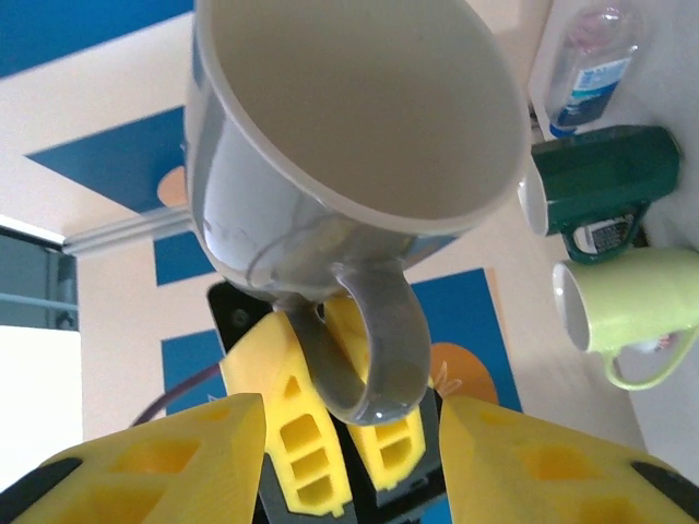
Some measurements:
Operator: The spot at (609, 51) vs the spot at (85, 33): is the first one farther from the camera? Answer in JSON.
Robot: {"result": false}
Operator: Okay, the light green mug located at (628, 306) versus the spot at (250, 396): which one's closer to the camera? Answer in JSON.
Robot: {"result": "spot at (250, 396)"}
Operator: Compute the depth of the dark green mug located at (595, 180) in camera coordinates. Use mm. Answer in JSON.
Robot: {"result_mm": 342}
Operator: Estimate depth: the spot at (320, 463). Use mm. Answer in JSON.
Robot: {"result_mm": 125}
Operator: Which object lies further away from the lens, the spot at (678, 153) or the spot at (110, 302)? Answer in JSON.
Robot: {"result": "spot at (110, 302)"}
